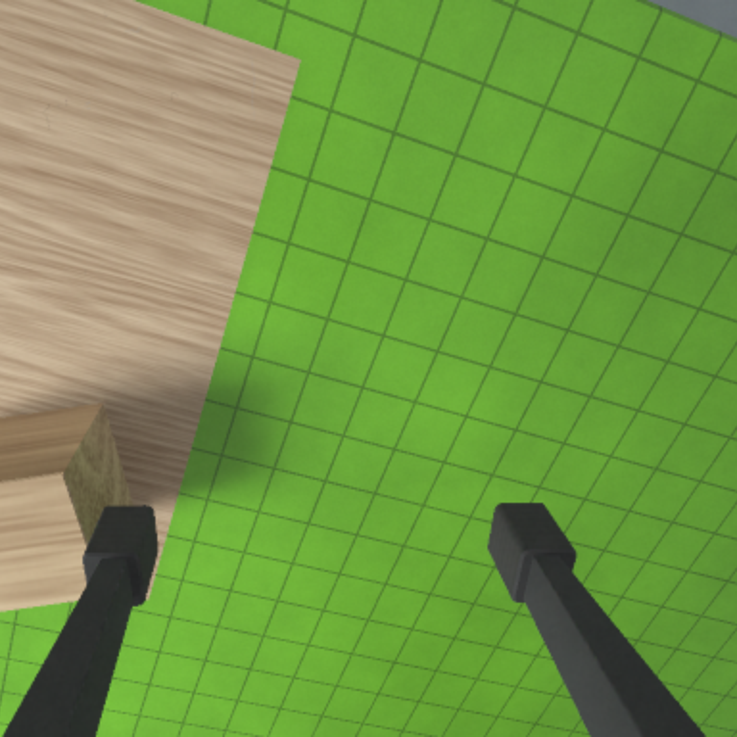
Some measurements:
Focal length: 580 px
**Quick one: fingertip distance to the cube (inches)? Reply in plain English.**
Roughly 4.3 inches.

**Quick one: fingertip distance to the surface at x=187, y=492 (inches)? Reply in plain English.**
Roughly 5.1 inches.

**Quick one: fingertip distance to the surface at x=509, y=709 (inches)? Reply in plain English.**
Roughly 10.0 inches.

